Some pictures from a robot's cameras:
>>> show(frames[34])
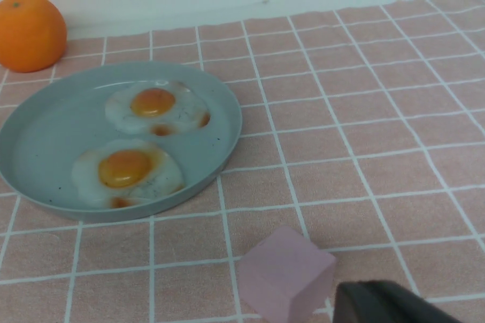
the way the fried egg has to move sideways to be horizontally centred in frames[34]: right.
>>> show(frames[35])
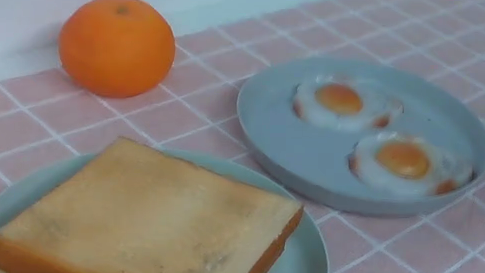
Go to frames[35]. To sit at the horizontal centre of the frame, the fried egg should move left.
